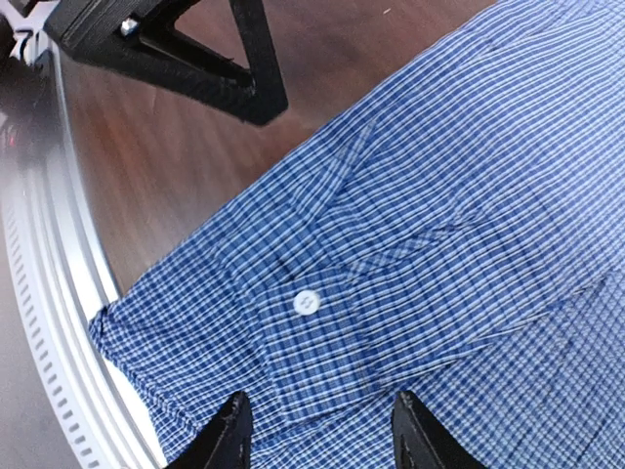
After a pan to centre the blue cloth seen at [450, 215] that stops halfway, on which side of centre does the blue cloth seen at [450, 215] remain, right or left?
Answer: right
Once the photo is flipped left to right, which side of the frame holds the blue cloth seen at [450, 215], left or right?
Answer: left
